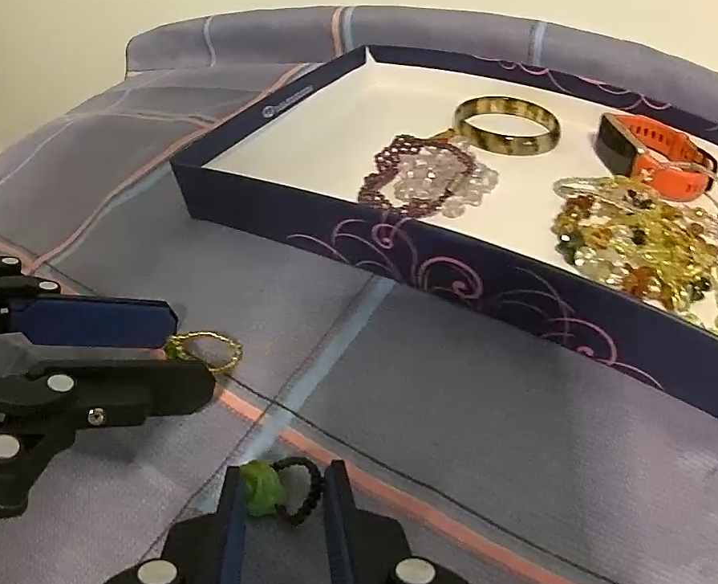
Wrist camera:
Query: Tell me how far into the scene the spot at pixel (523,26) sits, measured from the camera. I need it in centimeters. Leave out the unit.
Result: 32
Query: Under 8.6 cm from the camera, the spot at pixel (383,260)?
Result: no
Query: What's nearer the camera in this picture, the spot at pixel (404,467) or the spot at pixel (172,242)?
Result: spot at pixel (404,467)
